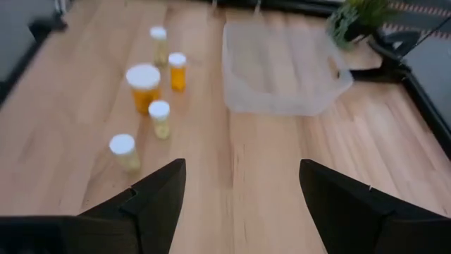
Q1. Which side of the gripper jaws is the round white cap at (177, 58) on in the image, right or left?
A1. left

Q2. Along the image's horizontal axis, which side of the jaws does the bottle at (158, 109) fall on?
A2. left

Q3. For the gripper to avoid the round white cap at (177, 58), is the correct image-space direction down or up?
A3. down

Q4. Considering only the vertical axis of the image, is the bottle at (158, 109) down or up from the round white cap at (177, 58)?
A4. down

